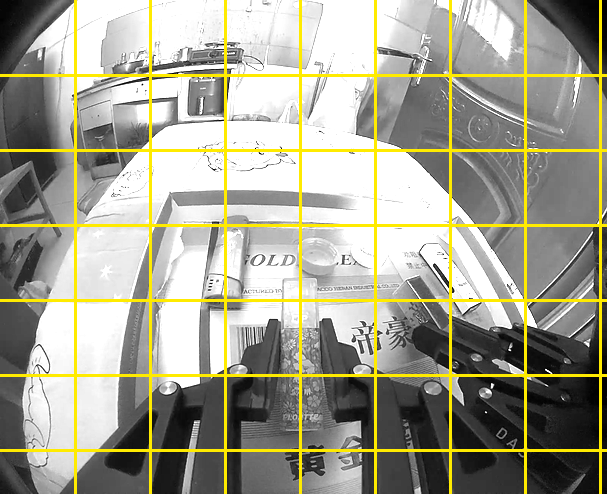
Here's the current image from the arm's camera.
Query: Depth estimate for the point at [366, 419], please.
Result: 6.0 cm from the camera.
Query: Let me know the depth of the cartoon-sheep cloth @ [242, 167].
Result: Roughly 26.1 cm.
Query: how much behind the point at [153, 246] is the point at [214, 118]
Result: Just about 107.9 cm.
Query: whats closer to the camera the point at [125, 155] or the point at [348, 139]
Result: the point at [348, 139]
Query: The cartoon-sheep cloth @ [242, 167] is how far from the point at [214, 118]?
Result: Close to 134.7 cm.
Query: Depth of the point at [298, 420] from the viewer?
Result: I'd say 8.7 cm.
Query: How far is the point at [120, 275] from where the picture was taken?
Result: I'd say 13.5 cm.
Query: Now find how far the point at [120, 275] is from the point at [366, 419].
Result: Just about 17.7 cm.
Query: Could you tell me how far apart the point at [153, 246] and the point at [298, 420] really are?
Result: Best guess: 13.0 cm.
